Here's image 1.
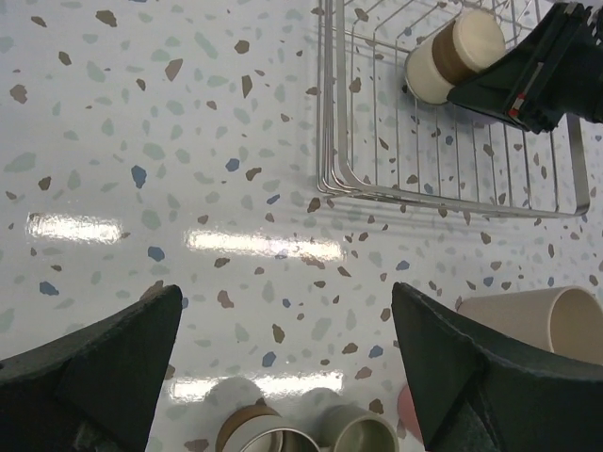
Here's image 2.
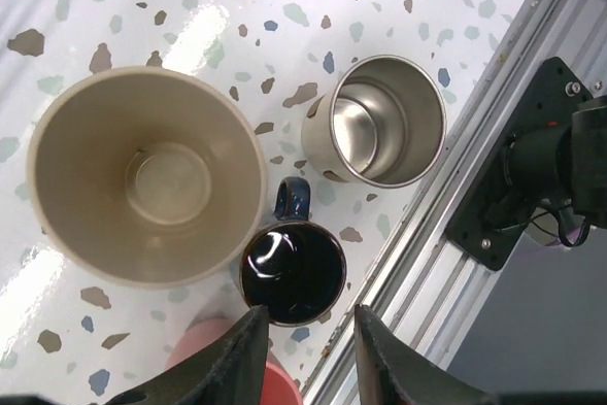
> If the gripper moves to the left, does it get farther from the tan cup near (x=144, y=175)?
No.
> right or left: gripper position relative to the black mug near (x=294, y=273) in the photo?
right
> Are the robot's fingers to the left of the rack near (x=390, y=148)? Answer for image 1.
Yes.
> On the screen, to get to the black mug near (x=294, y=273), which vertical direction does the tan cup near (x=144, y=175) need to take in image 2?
down
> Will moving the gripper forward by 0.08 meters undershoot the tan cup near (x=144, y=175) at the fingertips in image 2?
Yes.
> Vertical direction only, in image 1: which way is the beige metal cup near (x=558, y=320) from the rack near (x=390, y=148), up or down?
down
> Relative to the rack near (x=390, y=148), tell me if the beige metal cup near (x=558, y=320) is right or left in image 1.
right
